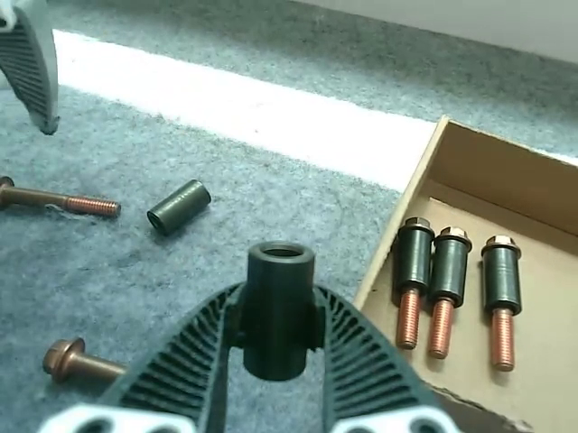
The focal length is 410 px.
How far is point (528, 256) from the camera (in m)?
0.247
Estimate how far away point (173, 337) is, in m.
0.094
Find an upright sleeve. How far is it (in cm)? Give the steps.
Location: (280, 271)
Opposite edges: (272, 242), (278, 380)
Size in the image = √((278 - 272)² + (380 - 242)²) = 138 px
True size ≈ 4.0 cm
Depth = focal length × true size / size in the image = 410 × 4.0 / 138 = 11.9 cm
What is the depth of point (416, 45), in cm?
38.9
